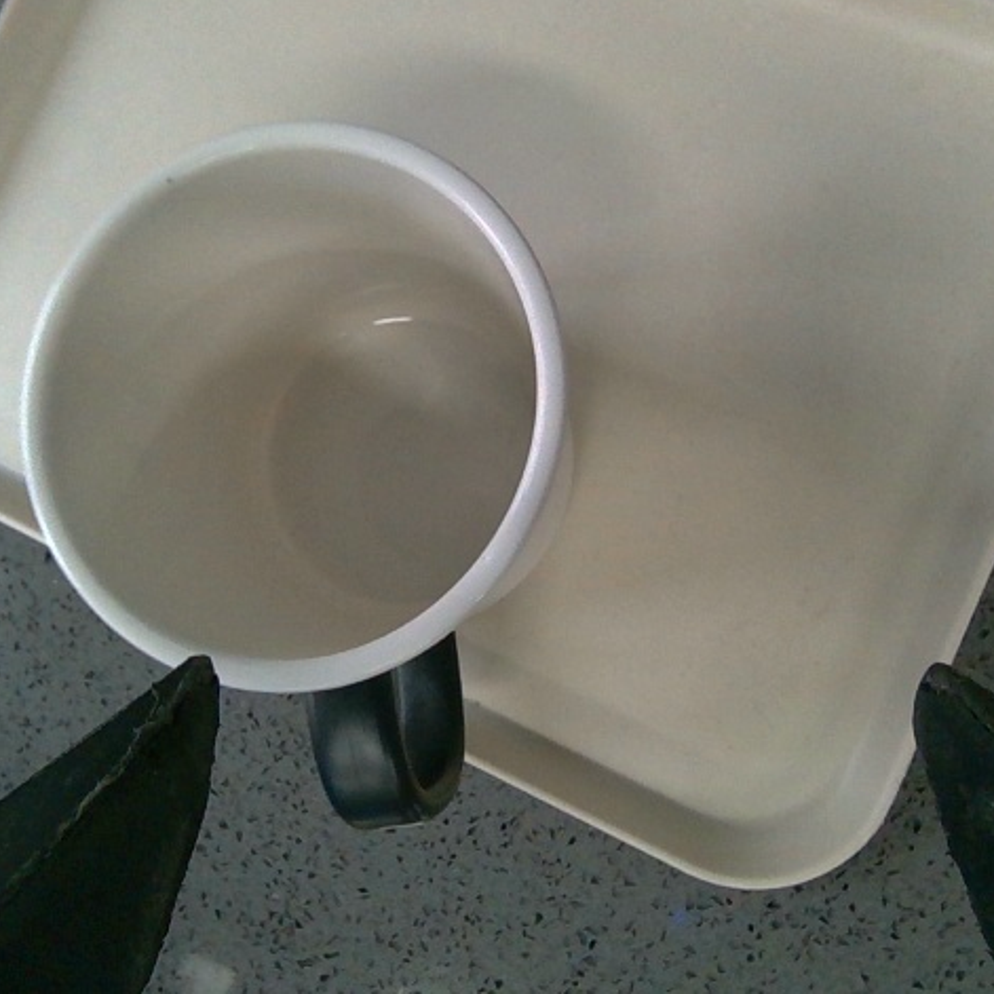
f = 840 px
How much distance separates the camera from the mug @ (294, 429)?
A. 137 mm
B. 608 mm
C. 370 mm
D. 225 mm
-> D
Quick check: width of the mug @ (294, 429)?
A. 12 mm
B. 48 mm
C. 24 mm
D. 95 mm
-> D
